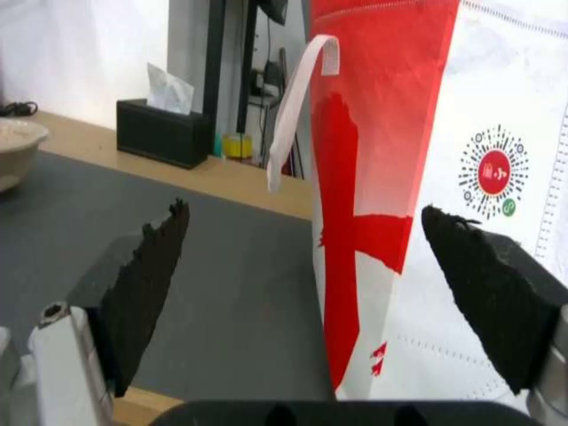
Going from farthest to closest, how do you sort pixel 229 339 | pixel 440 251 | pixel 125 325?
pixel 229 339, pixel 440 251, pixel 125 325

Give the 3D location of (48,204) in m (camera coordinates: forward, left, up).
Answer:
(0.463, 0.380, 0.010)

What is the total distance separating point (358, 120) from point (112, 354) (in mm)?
194

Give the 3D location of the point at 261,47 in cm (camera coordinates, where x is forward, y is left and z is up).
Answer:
(263.0, 19.6, 114.0)

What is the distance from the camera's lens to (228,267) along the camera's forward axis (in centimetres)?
42.9

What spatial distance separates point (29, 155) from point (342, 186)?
0.49 metres

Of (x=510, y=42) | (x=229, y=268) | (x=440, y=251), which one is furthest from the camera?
(x=229, y=268)

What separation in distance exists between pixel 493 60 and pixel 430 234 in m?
0.12

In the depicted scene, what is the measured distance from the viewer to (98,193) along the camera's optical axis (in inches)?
20.49

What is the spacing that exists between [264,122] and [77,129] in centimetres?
136.8

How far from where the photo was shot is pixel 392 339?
212 millimetres

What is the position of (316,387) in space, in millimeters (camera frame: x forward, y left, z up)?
(296, -34, -135)

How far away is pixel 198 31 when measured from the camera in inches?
38.48

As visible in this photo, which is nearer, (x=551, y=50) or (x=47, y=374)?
(x=47, y=374)

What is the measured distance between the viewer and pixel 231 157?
1.10 m

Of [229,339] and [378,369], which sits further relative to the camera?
[229,339]

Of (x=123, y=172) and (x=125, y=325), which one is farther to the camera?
(x=123, y=172)

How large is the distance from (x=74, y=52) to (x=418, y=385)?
3.497 feet

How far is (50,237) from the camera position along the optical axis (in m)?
0.40

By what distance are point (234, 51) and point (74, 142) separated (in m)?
0.75

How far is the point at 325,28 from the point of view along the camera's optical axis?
0.24 m

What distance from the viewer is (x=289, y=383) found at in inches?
11.60

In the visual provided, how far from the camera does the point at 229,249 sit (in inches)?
18.25
